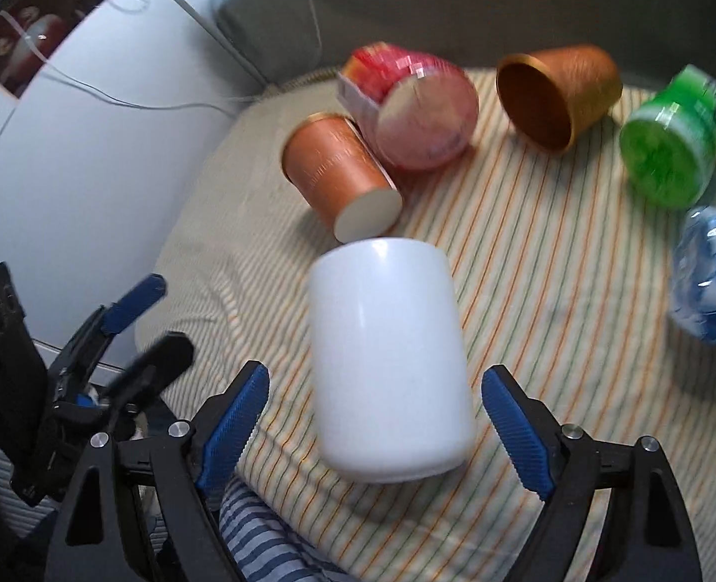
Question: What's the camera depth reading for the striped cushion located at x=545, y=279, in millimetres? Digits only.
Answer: 141

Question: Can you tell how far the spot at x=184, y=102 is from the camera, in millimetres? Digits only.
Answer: 354

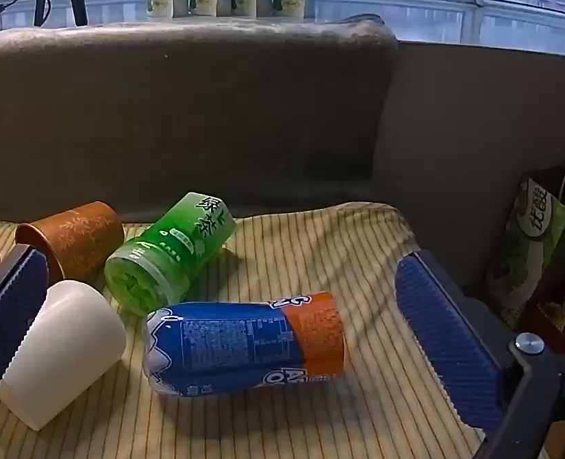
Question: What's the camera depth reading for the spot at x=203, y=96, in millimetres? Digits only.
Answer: 410

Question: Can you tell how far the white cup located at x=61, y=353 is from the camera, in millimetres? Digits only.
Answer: 220

